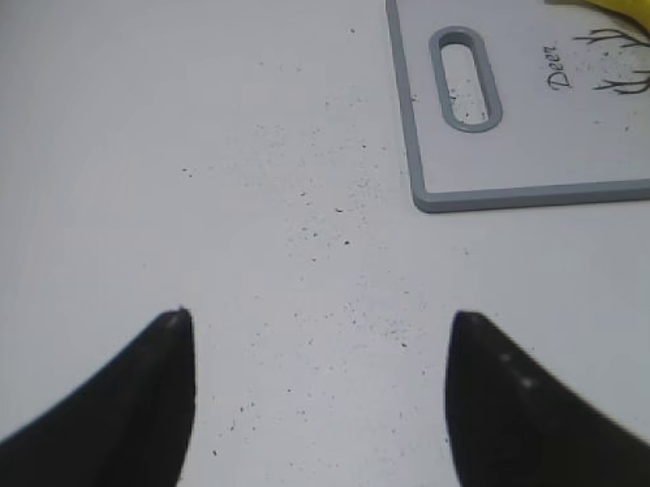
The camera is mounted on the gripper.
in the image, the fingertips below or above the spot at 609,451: above
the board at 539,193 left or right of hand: right
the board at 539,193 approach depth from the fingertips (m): 0.268
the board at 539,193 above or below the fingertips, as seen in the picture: above
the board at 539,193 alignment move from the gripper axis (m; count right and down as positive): [0.138, 0.069]
